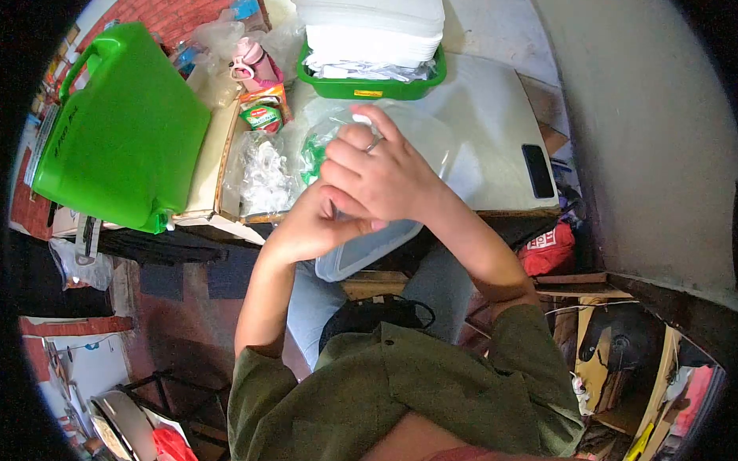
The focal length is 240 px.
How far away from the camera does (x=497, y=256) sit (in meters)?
0.270

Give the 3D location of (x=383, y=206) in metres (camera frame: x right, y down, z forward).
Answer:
(0.013, -0.022, 0.220)

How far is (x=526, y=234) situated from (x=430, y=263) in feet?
1.222

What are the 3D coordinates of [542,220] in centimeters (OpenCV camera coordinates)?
(56.5, -3.4, 64.5)

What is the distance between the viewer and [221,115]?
466 mm

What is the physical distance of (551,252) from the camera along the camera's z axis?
3.446 feet

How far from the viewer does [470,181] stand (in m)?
0.589

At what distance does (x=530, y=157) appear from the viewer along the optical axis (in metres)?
0.580

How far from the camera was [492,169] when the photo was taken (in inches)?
23.19

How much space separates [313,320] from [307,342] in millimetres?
60

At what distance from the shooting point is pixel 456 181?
1.934 feet

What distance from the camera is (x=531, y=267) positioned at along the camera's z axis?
1143 mm

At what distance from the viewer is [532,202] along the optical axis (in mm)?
558

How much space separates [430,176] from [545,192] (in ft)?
1.819

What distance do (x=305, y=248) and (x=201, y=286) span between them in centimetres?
136.8

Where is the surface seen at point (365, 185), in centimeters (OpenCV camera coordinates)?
(-0.3, -3.9, 20.7)
